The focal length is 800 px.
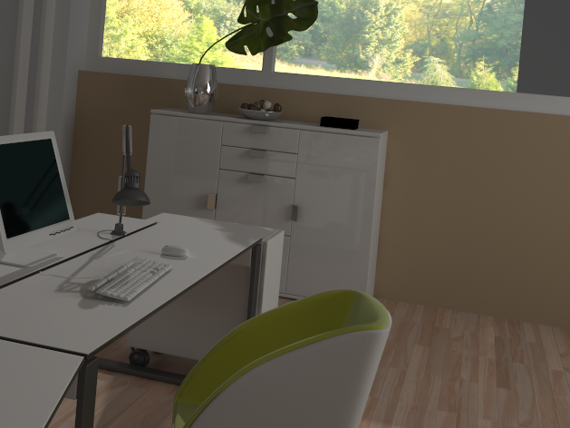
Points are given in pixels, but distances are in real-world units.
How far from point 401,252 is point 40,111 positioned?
2663mm

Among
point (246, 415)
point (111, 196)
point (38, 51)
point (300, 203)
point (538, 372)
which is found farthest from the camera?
point (111, 196)

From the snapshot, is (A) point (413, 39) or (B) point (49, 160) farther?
(A) point (413, 39)

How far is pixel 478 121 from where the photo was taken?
508 centimetres

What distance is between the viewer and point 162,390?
3.62m

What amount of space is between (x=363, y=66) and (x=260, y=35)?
2.43 ft

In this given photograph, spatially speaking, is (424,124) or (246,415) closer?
(246,415)

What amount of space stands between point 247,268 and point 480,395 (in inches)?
50.2

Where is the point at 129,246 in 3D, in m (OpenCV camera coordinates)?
(-0.61, 0.12, 3.15)

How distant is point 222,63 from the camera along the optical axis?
5540mm

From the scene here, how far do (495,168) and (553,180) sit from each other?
0.35m

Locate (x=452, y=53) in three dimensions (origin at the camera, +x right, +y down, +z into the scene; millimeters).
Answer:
(1095, -1044, 5158)

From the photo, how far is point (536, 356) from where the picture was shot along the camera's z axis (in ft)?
15.0

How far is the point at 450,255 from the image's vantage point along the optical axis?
526 cm

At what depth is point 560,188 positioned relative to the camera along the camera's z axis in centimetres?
503

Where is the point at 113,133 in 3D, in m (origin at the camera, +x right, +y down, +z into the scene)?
(-1.24, -0.57, 5.70)

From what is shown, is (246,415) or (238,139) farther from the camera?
(238,139)

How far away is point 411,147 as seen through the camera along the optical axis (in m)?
5.21

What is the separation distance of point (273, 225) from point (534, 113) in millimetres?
1767

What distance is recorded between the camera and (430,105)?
513 centimetres

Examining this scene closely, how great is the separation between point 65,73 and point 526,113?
312 cm

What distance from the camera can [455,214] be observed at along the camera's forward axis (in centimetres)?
521

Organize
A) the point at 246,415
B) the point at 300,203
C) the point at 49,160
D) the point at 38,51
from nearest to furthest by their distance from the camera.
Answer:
1. the point at 246,415
2. the point at 49,160
3. the point at 300,203
4. the point at 38,51
